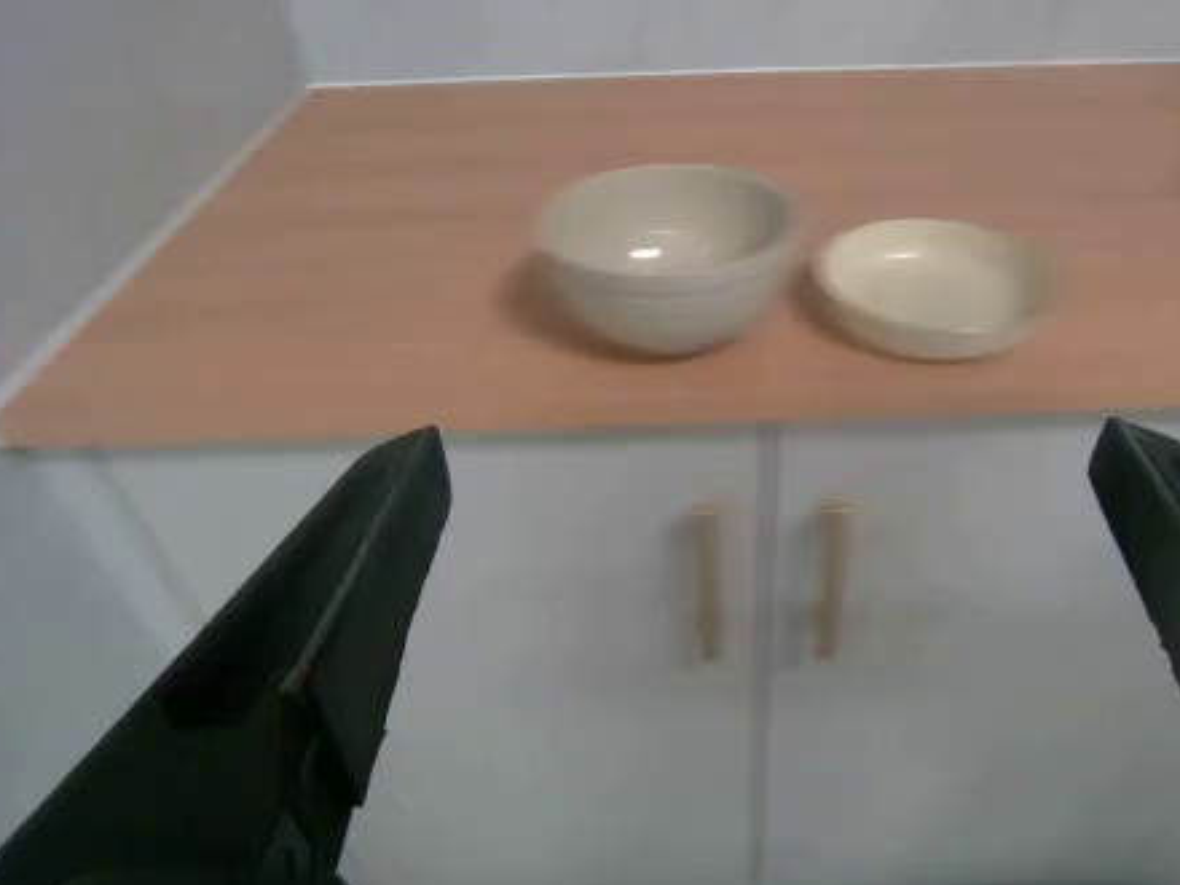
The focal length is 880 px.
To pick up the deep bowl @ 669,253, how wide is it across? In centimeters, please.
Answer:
Something like 13.0 centimeters.
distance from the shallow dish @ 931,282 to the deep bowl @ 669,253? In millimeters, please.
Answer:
Close to 165 millimeters.
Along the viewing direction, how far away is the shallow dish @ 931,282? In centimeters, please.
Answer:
Somewhere near 54.7 centimeters.
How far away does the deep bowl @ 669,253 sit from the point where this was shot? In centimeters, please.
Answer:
Maybe 53.2 centimeters.
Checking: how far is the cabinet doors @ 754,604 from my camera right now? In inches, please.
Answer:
Its depth is about 23.5 inches.
